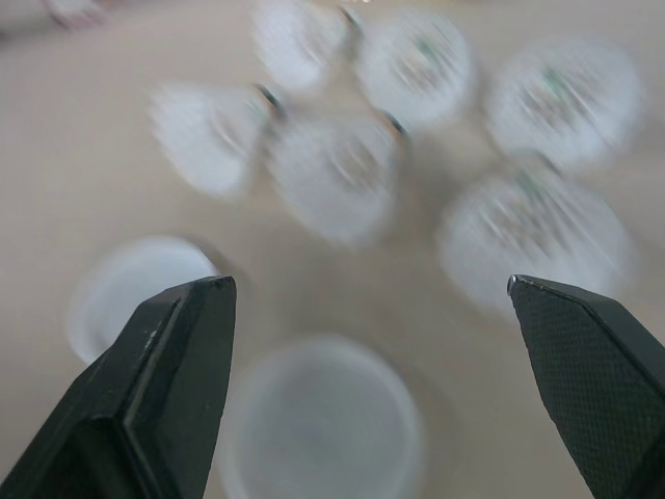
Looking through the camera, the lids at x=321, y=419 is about 14.4 centimetres away.
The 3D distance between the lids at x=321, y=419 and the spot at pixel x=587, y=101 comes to 20.4 centimetres.
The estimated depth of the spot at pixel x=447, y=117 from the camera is 23.0 centimetres.
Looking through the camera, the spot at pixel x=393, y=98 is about 25.1 centimetres away.
